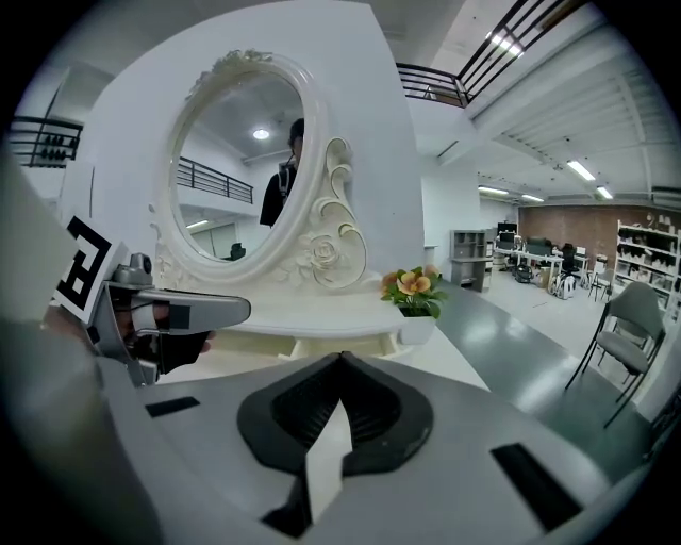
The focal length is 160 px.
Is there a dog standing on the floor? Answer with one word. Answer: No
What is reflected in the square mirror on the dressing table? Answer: The mirror is oval rather than square, and it reflects a person in dark clothing along with a railing and a ceiling light.
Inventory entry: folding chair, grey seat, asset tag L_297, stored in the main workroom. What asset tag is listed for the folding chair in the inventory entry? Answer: The folding chair's asset tag is L_297.
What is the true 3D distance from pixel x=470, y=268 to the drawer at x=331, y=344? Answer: 3.81 m
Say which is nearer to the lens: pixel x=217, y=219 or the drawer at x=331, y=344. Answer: the drawer at x=331, y=344
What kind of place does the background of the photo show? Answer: It shows a large indoor workspace or office with desks, chairs, shelves and an upper level with railings.
